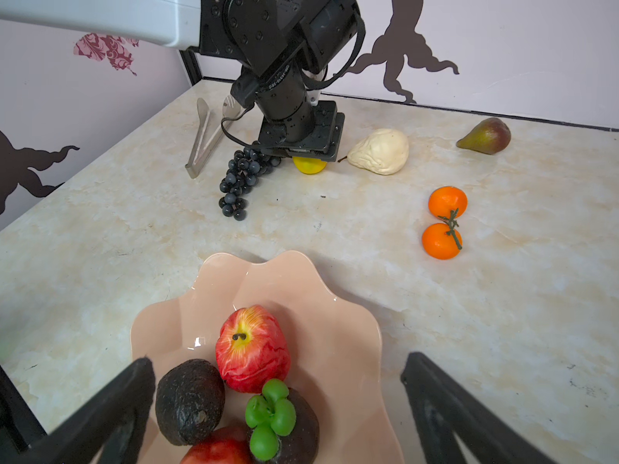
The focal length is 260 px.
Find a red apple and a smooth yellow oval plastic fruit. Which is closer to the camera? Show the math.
Red apple: pixel (254, 361), depth ≈ 22.0 cm
Smooth yellow oval plastic fruit: pixel (313, 168), depth ≈ 43.0 cm
Comparison: 22.0 < 43.0
Closer: red apple
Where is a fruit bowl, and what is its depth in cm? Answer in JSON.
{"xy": [329, 327], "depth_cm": 26.3}
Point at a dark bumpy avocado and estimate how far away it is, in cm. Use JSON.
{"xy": [189, 397], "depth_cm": 19.8}
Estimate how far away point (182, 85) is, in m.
0.823
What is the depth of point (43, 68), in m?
0.539
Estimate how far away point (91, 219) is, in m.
0.478
